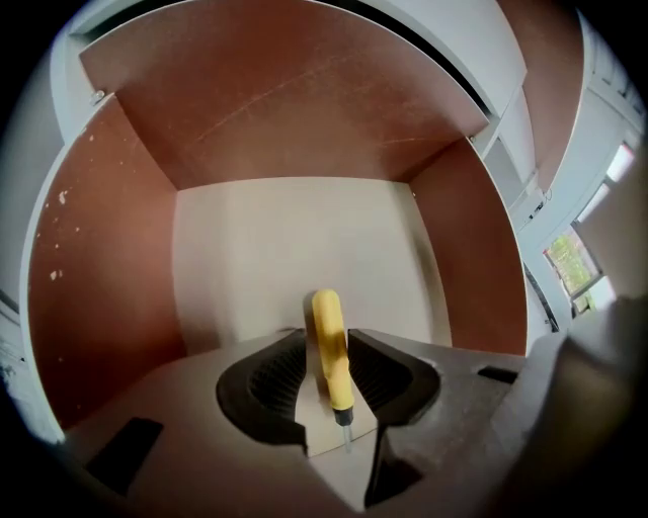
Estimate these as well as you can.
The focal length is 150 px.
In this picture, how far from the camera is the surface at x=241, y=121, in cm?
6.4
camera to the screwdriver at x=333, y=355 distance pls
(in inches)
3.7
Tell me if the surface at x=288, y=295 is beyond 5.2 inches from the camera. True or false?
false
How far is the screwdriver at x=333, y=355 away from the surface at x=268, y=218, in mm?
111
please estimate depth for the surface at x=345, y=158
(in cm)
11.9
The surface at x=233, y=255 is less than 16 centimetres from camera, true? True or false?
true
